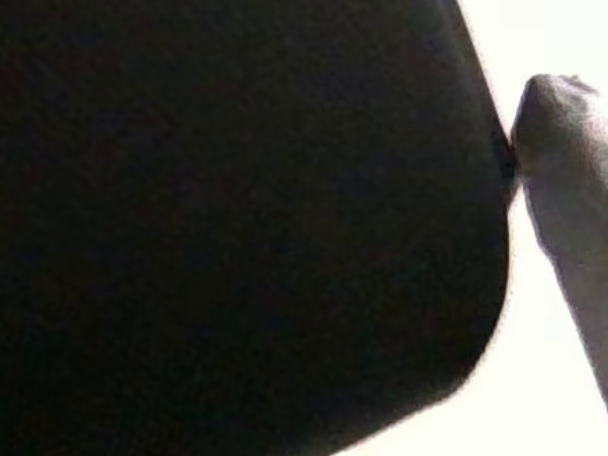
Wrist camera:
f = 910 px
Need depth of point (x=469, y=419) from the camera.
A. 32.6 centimetres B. 52.4 centimetres
=> B
Camera distance of point (x=491, y=15)?
A. 57.9 centimetres B. 117.3 centimetres
=> A
Estimate depth: point (x=543, y=424).
A. 51.0 centimetres B. 82.7 centimetres
=> A
What's the camera's distance to point (x=565, y=394)?
A. 79.6 centimetres B. 51.2 centimetres
=> B
Depth to point (x=583, y=18), please.
A. 55.7 centimetres B. 81.1 centimetres C. 172.0 centimetres D. 118.1 centimetres
=> A
More than 100 centimetres between the camera and point (x=568, y=396)?
A. Yes B. No
=> B
